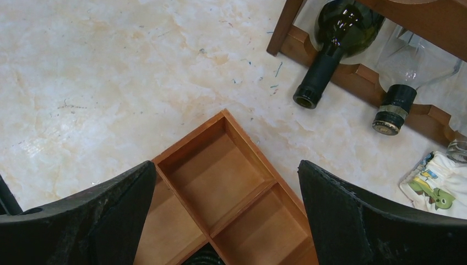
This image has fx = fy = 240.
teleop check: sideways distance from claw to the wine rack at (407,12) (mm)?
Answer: Right by 145 mm
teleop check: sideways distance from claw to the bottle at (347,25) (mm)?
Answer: Right by 134 mm
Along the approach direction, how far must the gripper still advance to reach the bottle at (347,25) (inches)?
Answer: Roughly 7.4 in
